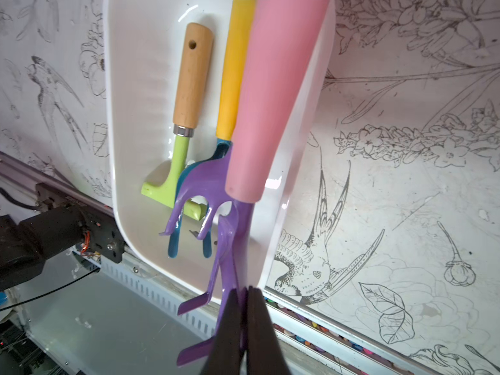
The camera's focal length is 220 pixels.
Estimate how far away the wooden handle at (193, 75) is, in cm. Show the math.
Physical size ~ 2.3 cm
Opposite edges: (179, 73), (206, 77)
Size in pixels = sqrt((206 - 179)**2 + (77 - 73)**2) = 27 px
Distance = focal length * physical size / size in pixels = 220 * 2.3 / 27 = 18.7 cm
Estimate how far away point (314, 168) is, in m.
0.195
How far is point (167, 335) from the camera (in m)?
0.360
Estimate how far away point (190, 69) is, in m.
0.186
